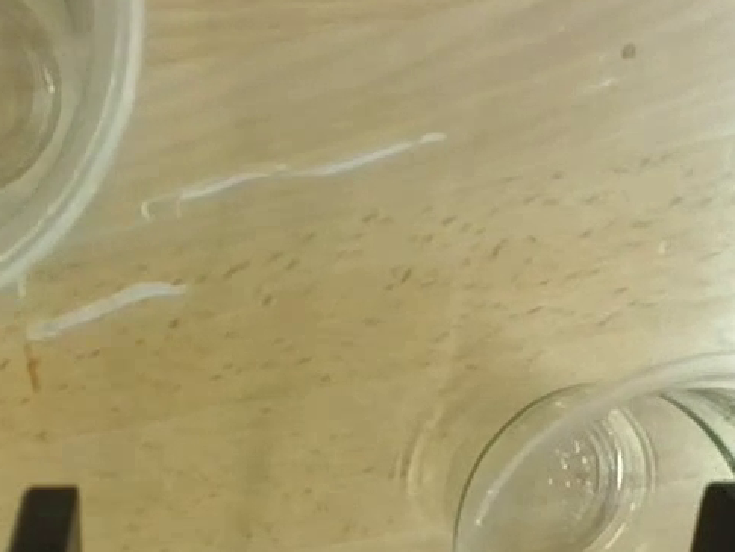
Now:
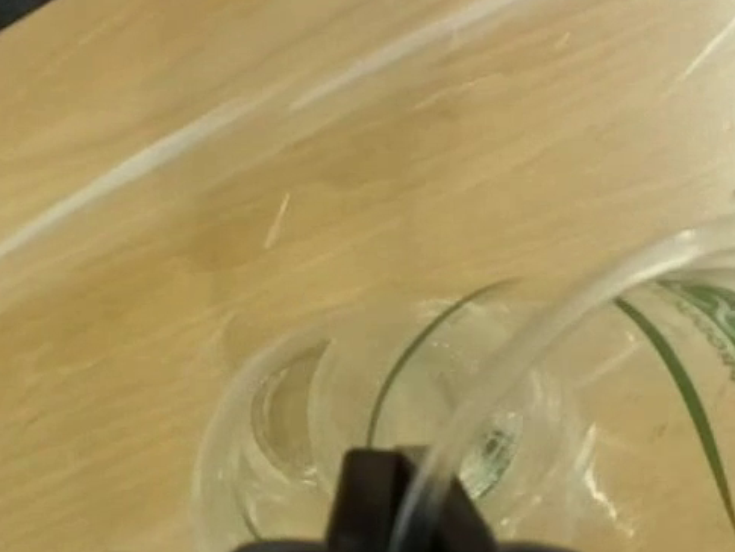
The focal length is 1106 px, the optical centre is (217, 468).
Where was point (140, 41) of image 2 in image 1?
out of view
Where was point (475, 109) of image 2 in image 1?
out of view
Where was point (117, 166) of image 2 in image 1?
out of view
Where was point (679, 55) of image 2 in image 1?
out of view
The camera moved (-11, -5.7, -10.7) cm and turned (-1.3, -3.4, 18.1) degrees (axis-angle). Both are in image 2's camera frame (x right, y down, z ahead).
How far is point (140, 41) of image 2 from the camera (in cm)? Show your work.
Match in image 1: out of view, so can't triangulate
Depth by eye ≈ 34.7 cm
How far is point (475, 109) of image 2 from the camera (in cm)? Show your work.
Match in image 1: out of view, so can't triangulate
Depth by eye ≈ 35.7 cm
